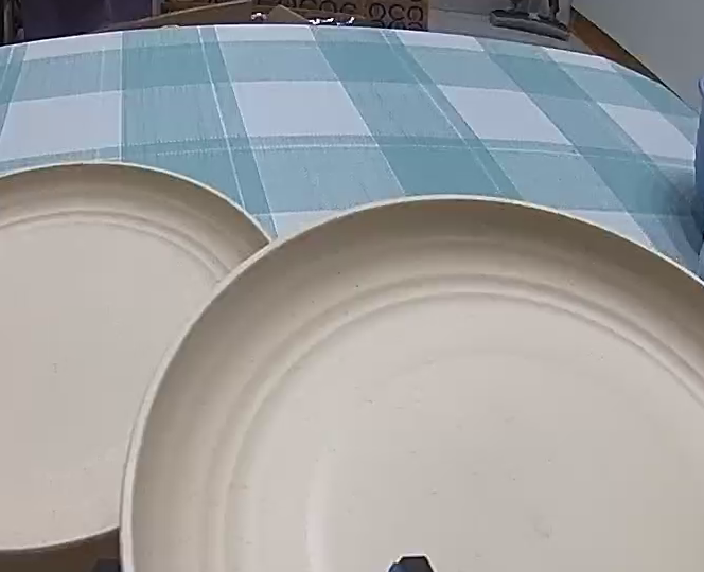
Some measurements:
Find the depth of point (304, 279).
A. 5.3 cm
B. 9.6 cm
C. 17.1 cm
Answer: C
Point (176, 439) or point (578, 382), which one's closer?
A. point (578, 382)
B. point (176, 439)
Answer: B
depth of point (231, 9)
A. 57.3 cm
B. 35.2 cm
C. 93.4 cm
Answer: C
